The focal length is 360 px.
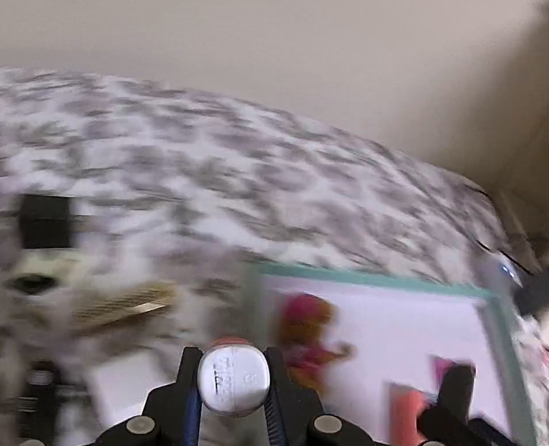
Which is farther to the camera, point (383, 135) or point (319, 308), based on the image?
point (383, 135)

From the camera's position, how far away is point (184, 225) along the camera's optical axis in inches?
12.33

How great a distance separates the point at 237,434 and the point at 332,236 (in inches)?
8.57

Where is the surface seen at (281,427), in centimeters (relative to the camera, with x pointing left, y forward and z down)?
(-0.3, 7.8, 5.0)

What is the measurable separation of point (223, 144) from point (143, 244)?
0.176 meters

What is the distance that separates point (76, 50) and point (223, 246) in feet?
1.353

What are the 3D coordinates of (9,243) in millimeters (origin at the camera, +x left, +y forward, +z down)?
(224, 241, 11)

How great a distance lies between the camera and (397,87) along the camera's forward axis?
50.9 cm

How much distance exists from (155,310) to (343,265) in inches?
7.34

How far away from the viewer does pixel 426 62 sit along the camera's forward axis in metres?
0.478

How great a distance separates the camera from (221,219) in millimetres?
332

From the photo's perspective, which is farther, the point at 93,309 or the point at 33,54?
the point at 33,54

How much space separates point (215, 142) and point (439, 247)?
0.306 metres

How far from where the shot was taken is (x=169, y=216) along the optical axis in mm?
315

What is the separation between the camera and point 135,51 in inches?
18.01

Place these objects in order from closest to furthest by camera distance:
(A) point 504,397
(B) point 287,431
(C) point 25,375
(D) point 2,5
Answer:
1. (B) point 287,431
2. (C) point 25,375
3. (A) point 504,397
4. (D) point 2,5

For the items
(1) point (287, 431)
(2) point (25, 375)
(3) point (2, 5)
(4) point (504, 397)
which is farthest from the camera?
(3) point (2, 5)

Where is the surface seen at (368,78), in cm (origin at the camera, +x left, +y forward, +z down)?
(-14.7, 50.0, -22.1)

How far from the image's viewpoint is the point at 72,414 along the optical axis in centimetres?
17.8

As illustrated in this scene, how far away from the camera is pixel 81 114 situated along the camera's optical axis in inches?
15.17

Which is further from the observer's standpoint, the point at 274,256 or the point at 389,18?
the point at 389,18

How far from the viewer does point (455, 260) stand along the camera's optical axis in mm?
412

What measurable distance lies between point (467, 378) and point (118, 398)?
0.196m
